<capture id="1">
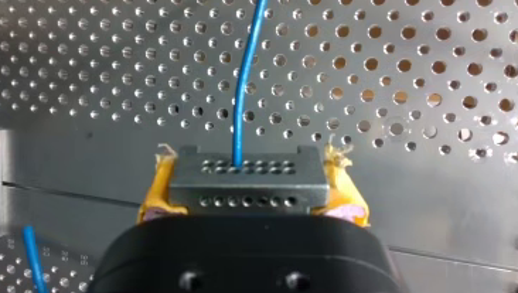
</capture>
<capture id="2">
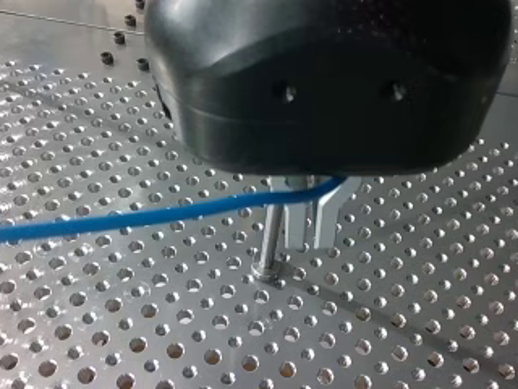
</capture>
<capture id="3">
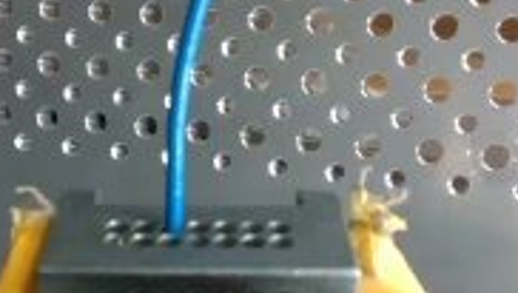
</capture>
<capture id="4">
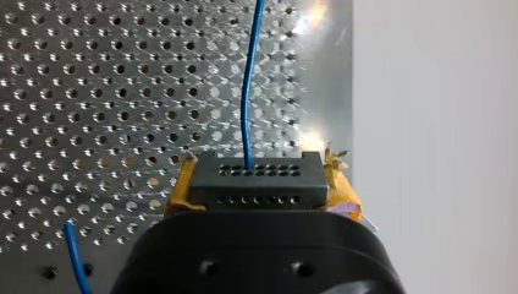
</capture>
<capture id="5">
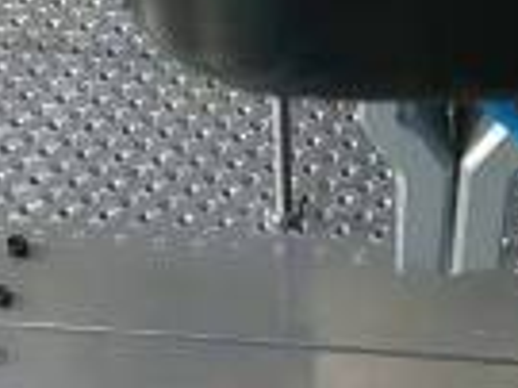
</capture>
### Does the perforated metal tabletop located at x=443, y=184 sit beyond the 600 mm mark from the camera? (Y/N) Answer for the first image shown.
N.

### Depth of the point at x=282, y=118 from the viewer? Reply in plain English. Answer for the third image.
The z-distance from the camera to the point at x=282, y=118 is 296 mm.

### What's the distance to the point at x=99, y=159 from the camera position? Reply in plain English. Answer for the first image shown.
The camera is separated from the point at x=99, y=159 by 343 mm.

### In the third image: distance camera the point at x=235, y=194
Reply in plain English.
The photo places the point at x=235, y=194 at a depth of 303 mm.

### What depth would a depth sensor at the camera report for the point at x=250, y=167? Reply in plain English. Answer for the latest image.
The point at x=250, y=167 appears at a camera distance of 618 mm.

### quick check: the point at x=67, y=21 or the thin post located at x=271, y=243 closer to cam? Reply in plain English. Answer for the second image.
When the point at x=67, y=21 and the thin post located at x=271, y=243 are compared by distance to the camera, the closer is the thin post located at x=271, y=243.

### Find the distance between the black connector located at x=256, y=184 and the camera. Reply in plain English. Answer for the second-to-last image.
The camera is separated from the black connector located at x=256, y=184 by 115 mm.

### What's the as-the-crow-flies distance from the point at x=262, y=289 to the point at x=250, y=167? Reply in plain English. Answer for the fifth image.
The Euclidean distance from the point at x=262, y=289 to the point at x=250, y=167 measures 81 mm.

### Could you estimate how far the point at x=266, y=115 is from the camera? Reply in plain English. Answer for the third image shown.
Measured from the camera, the point at x=266, y=115 is 297 mm away.

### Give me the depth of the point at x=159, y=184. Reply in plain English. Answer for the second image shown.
From where the picture was taken, the point at x=159, y=184 is about 335 mm away.

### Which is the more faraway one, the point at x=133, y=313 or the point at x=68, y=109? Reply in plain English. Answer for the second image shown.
For the point at x=133, y=313 versus the point at x=68, y=109, the deeper object is the point at x=68, y=109.

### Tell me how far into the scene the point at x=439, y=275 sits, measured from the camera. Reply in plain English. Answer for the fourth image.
The point at x=439, y=275 sits 407 mm from the camera.

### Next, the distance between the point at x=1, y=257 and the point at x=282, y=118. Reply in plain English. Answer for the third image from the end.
The 3D distance between the point at x=1, y=257 and the point at x=282, y=118 comes to 125 mm.

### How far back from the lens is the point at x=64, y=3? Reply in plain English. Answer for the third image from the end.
The camera is separated from the point at x=64, y=3 by 311 mm.

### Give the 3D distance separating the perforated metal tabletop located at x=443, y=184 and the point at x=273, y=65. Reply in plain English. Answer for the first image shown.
The direct distance between the perforated metal tabletop located at x=443, y=184 and the point at x=273, y=65 works out to 135 mm.

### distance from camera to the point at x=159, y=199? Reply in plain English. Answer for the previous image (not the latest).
From where the picture was taken, the point at x=159, y=199 is about 333 mm away.

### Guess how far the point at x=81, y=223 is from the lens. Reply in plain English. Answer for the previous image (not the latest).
The point at x=81, y=223 sits 324 mm from the camera.

